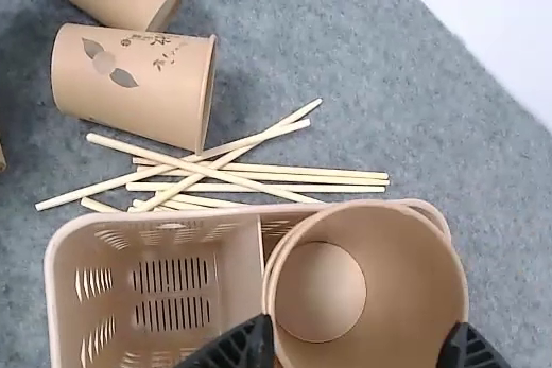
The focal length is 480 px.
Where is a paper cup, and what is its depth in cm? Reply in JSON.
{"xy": [143, 84], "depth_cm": 28.7}
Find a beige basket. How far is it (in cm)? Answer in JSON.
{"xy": [143, 286], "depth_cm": 32.1}
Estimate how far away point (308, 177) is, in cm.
37.5
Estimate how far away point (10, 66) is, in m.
0.325
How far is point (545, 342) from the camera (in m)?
0.422
